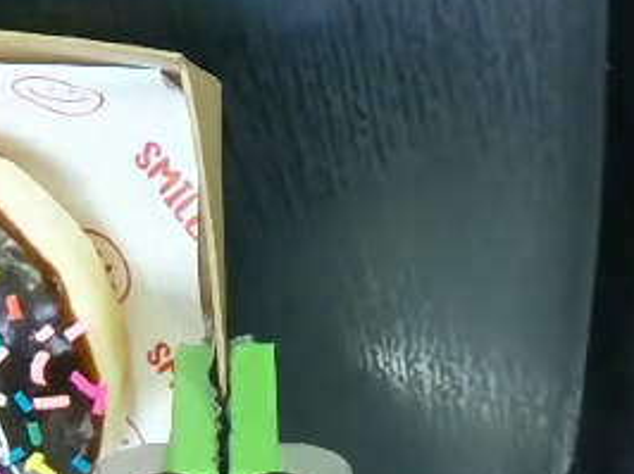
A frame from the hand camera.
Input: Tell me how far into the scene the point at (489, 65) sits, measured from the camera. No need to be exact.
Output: Approximately 20 cm.
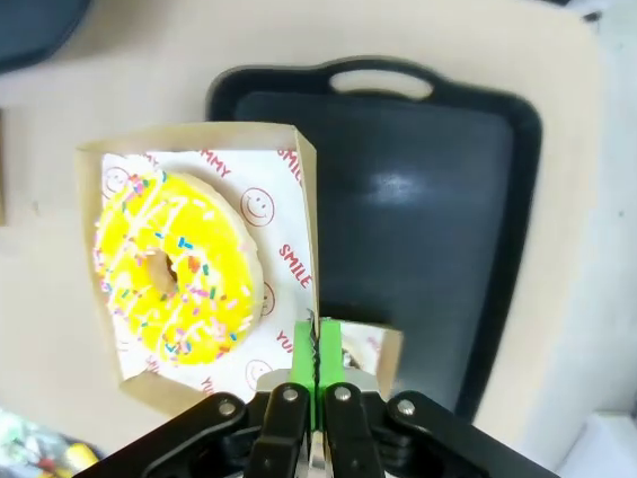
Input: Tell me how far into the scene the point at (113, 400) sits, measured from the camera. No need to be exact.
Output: Approximately 46 cm.
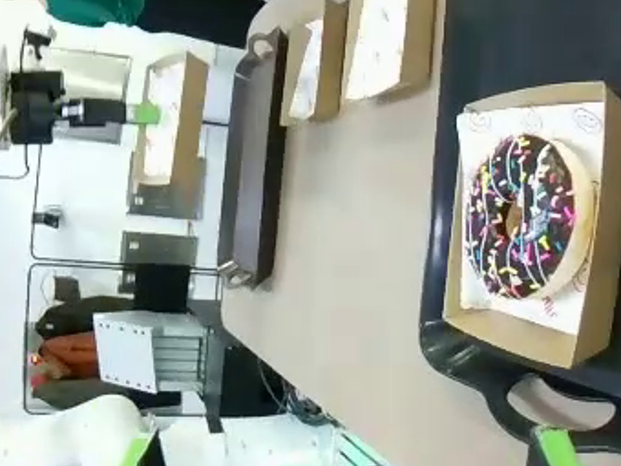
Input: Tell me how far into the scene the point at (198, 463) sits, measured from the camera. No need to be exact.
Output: Approximately 102 cm.
